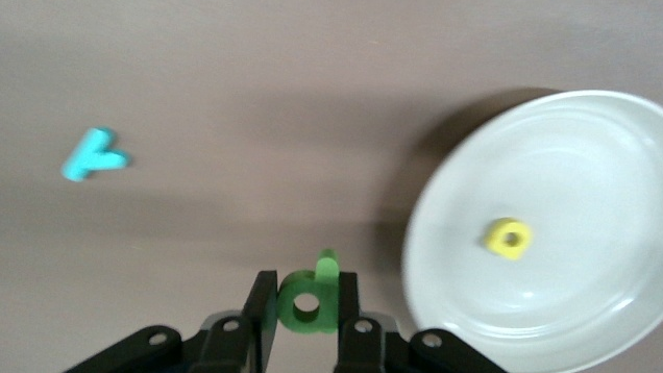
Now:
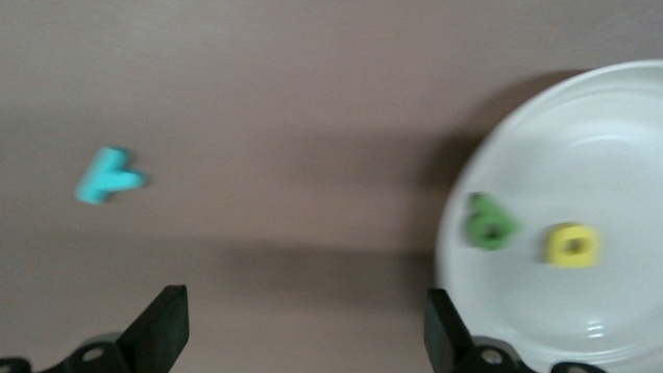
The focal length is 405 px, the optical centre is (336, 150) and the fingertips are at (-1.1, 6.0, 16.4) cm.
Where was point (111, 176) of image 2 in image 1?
[97, 155]
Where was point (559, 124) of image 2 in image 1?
[520, 135]
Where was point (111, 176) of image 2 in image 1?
[97, 155]
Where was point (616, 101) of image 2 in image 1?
[573, 120]
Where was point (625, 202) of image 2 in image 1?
[560, 205]
